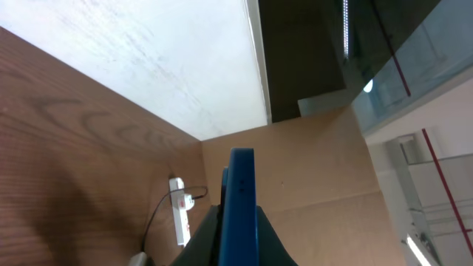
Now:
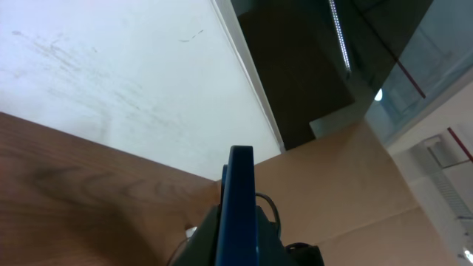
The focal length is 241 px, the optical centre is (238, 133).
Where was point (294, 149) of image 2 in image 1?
[280, 123]
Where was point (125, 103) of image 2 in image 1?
[133, 47]
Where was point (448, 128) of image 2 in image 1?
[422, 129]
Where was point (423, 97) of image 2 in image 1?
[408, 96]
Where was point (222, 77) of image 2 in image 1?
[229, 38]
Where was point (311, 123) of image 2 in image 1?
[299, 101]
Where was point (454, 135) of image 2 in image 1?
[426, 136]
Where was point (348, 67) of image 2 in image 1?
[346, 54]
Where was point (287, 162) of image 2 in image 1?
[271, 134]
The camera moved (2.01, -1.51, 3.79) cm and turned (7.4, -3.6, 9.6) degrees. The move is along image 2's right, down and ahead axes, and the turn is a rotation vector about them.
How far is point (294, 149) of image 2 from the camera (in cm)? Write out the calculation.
In image 1: (280, 123)
Lens distortion: small
With the camera's turn undone = (280, 123) rotated by (-7.4, 3.6, -9.6) degrees = (296, 146)
Disparity in y = 146 - 149 = -3 px, too small to triangulate
Depth by eye ~ 110.9 cm
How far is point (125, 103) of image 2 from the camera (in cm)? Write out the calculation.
In image 1: (133, 47)
Lens distortion: small
With the camera's turn undone = (133, 47) rotated by (-7.4, 3.6, -9.6) degrees = (144, 98)
Disparity in x = 144 - 125 = 19 px
Pixels from centre = 144 - 238 = -94 px
Depth = (focal length * move right - pixels from centre * move ahead) / disparity = (241 * 2.01 - (-94) * 3.79) / 19 = (484.41 - (-356.26)) / 19 = 840.67 / 19 = 44.2 cm
